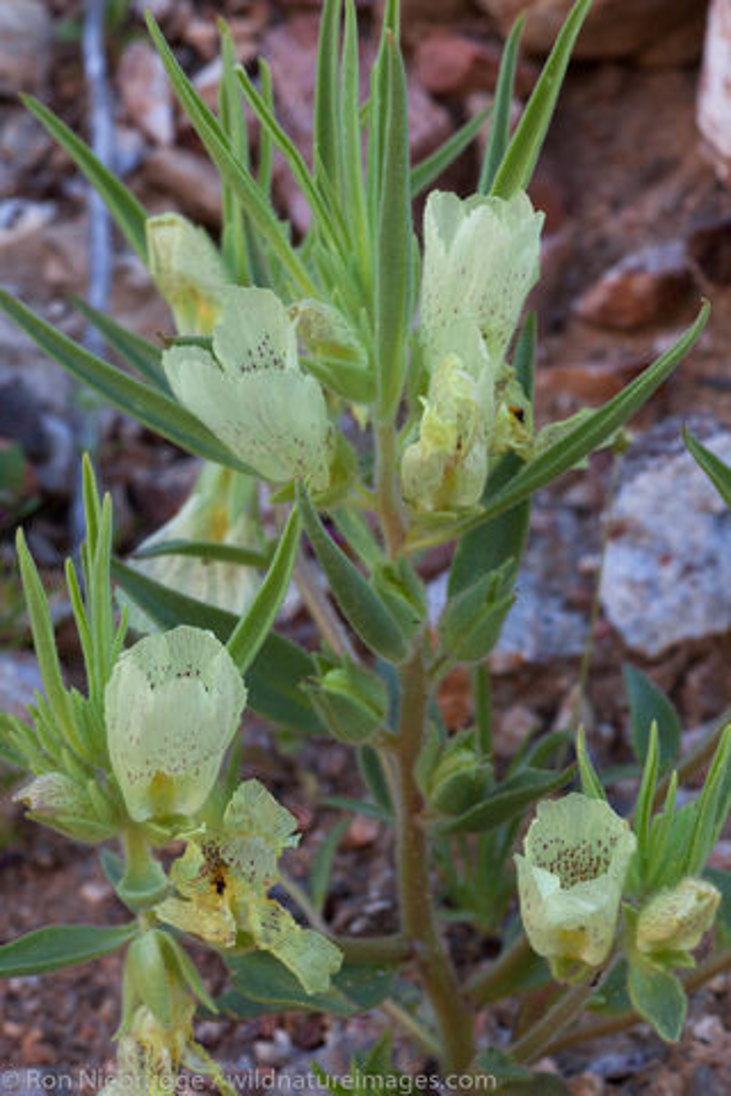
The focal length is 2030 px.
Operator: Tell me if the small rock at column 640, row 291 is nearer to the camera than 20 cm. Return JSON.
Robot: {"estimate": false}
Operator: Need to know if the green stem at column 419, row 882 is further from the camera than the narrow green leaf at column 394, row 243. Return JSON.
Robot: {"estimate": true}
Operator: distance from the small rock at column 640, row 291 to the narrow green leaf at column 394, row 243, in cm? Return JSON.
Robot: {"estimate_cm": 25}
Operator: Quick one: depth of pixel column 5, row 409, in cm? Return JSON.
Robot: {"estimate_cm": 55}
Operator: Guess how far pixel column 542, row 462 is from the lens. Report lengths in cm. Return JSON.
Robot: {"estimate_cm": 32}
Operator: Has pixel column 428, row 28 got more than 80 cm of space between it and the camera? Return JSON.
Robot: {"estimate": false}
